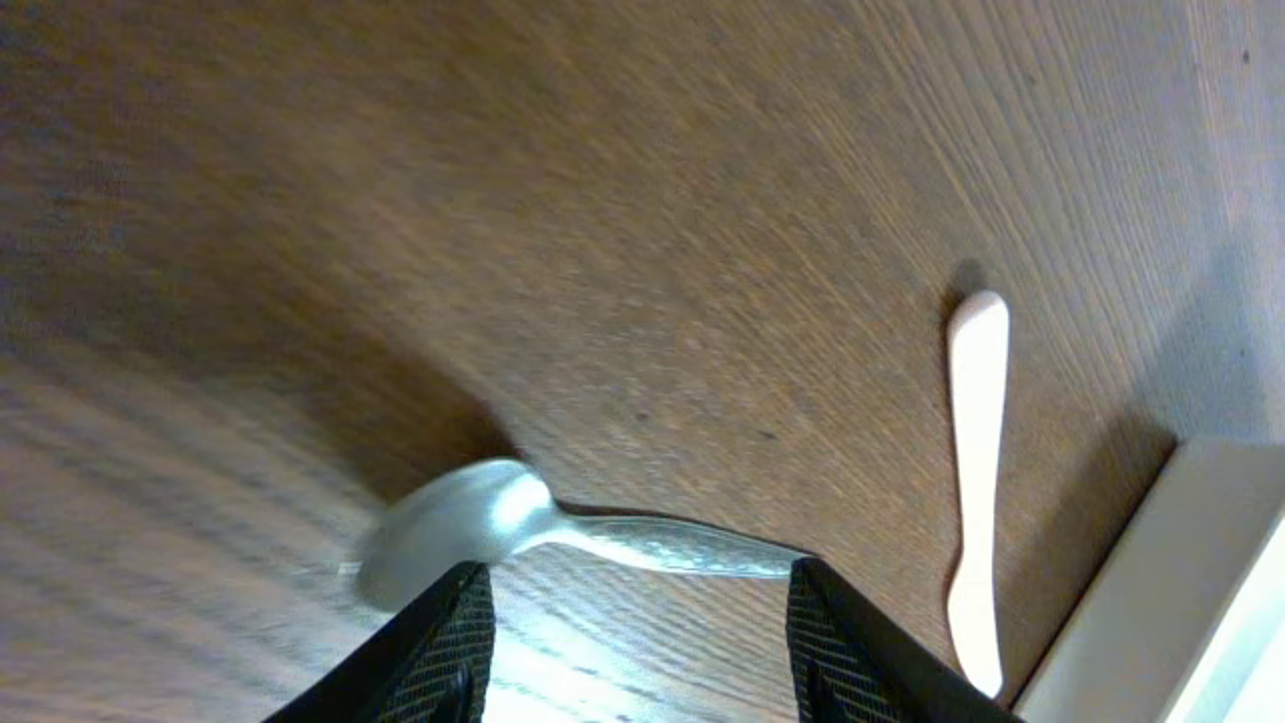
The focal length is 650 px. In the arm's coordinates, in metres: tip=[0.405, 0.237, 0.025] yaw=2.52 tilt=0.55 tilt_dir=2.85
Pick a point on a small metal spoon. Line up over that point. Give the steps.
Small metal spoon: at (484, 513)
Where the gripper would land: (544, 491)
Error right in the picture ≈ -0.012 m
Error up in the picture ≈ 0.000 m
Picture right, in the arm's axes = (cos(yaw), sin(yaw)) = (cos(2.52), sin(2.52)) = (-0.813, 0.582)
Picture up, in the arm's axes = (-sin(yaw), cos(yaw)) = (-0.582, -0.813)
Move = error right × picture right + error up × picture up = -0.012 × (-0.813, 0.582) + 0.000 × (-0.582, -0.813) = (0.010, -0.007) m
Goal = tip + move = (0.405, 0.237) + (0.010, -0.007) = (0.415, 0.230) m
Distance to move = √(0.010² + (-0.007)²) = 0.012 m
Lined up already (within 0.02 m)? 0.012 < 0.02, so yes
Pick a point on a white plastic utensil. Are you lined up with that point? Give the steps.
White plastic utensil: at (978, 322)
Where the gripper would land: (544, 491)
Error right in the picture ≈ 0.127 m
Error up in the picture ≈ 0.021 m
Picture right, in the arm's axes = (cos(yaw), sin(yaw)) = (cos(2.52), sin(2.52)) = (-0.813, 0.582)
Picture up, in the arm's axes = (-sin(yaw), cos(yaw)) = (-0.582, -0.813)
Move = error right × picture right + error up × picture up = 0.127 × (-0.813, 0.582) + 0.021 × (-0.582, -0.813) = (-0.115, 0.057) m
Goal = tip + move = (0.405, 0.237) + (-0.115, 0.057) = (0.290, 0.294) m
Distance to move = √((-0.115)² + 0.057²) = 0.128 m
Lined up (within 0.02 m)? 0.128 ≥ 0.02, so no
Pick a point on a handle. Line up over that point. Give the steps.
Handle: at (653, 543)
Where the gripper would land: (544, 491)
Error right in the picture ≈ 0.025 m
Error up in the picture ≈ -0.020 m
Picture right, in the arm's axes = (cos(yaw), sin(yaw)) = (cos(2.52), sin(2.52)) = (-0.813, 0.582)
Picture up, in the arm's axes = (-sin(yaw), cos(yaw)) = (-0.582, -0.813)
Move = error right × picture right + error up × picture up = 0.025 × (-0.813, 0.582) + (-0.020) × (-0.582, -0.813) = (-0.009, 0.031) m
Goal = tip + move = (0.405, 0.237) + (-0.009, 0.031) = (0.396, 0.268) m
Distance to move = √((-0.009)² + 0.031²) = 0.032 m
Lined up already (within 0.02 m)? 0.032 ≥ 0.02, so no
